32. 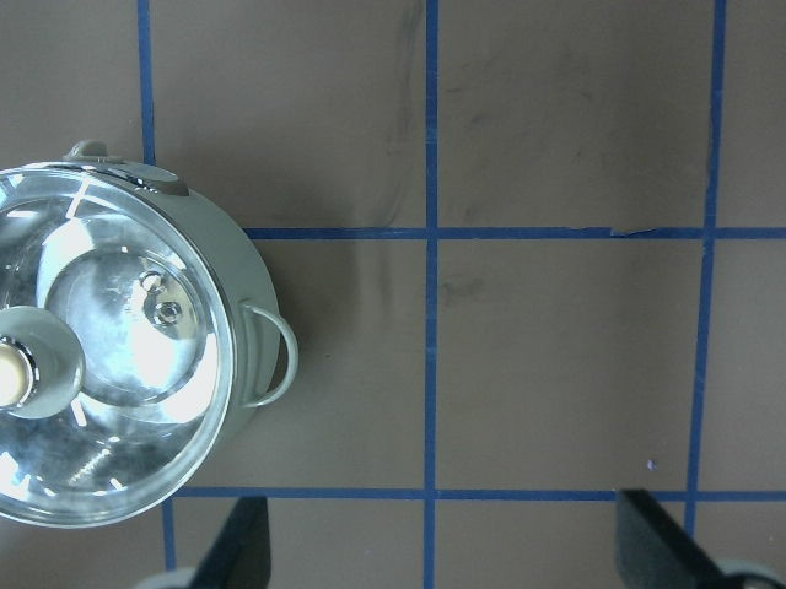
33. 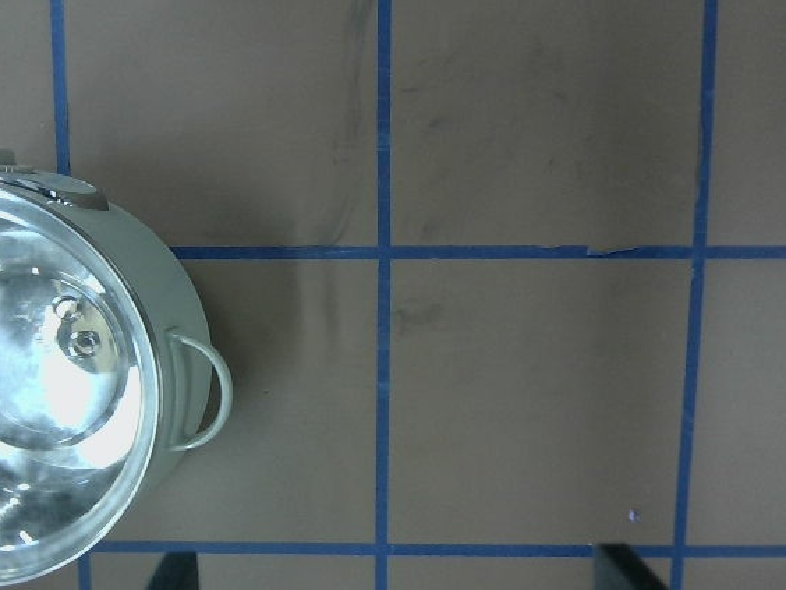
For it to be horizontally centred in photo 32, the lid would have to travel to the right.
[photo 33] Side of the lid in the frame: left.
